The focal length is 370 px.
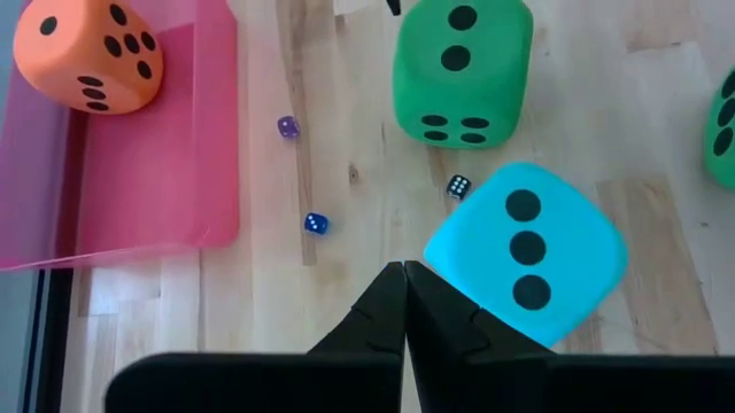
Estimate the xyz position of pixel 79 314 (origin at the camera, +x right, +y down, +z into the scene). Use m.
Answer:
(-0.261, 0.094, 0.330)

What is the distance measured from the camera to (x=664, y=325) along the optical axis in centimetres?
22.7

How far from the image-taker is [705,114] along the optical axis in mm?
247

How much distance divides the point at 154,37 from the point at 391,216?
29.1 centimetres

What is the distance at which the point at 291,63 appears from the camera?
0.335 meters

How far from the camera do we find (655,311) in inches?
9.06

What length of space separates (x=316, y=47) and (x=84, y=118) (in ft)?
0.819

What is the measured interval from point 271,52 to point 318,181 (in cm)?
13.9

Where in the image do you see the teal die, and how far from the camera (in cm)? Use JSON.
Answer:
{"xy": [527, 249], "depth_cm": 18.1}

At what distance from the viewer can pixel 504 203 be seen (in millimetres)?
189

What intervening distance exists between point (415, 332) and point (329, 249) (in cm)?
20.5

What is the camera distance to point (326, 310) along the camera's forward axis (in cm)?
27.9

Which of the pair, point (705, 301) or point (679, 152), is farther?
point (679, 152)

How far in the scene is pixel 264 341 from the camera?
285 millimetres

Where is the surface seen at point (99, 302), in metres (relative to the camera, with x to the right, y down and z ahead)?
(-0.242, 0.082, 0.328)

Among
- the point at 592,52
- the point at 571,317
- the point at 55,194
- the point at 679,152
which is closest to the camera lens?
the point at 571,317

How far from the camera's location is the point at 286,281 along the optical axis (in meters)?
0.291

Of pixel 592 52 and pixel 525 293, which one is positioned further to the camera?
pixel 592 52
